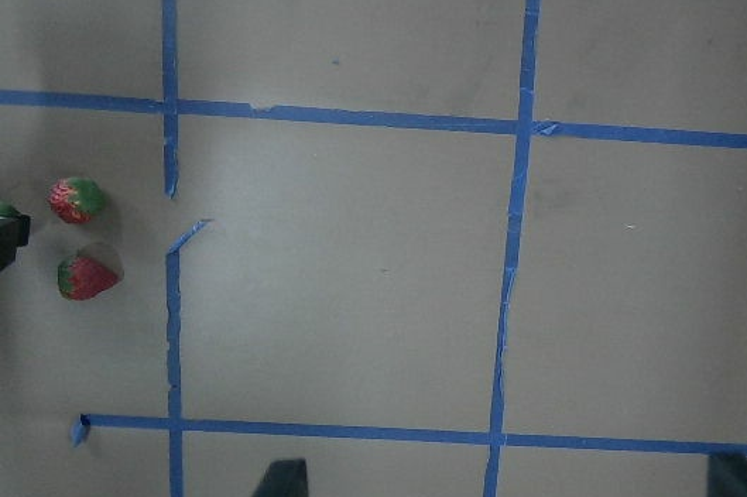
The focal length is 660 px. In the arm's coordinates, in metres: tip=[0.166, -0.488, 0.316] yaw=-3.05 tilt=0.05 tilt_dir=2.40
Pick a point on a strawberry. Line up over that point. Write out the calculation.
Strawberry: pixel (76, 198)
Going straight down, the gripper lands at: (461, 254)
Offset right in the picture ~ -0.251 m
Offset up in the picture ~ 0.050 m
Picture right, in the arm's axes = (cos(yaw), sin(yaw)) = (cos(-3.05), sin(-3.05)) = (-0.996, -0.091)
Picture up, in the arm's axes = (-sin(yaw), cos(yaw)) = (0.091, -0.996)
Move = offset right * picture right + offset up * picture up = -0.251 * (-0.996, -0.091) + 0.050 * (0.091, -0.996) = (0.255, -0.027) m
New position = tip + move = (0.166, -0.488) + (0.255, -0.027) = (0.421, -0.515) m
Length of the move = sqrt(0.255**2 + (-0.027)**2) = 0.256 m
Lined up before moving (within 0.02 m)? 0.256 >= 0.02, so no
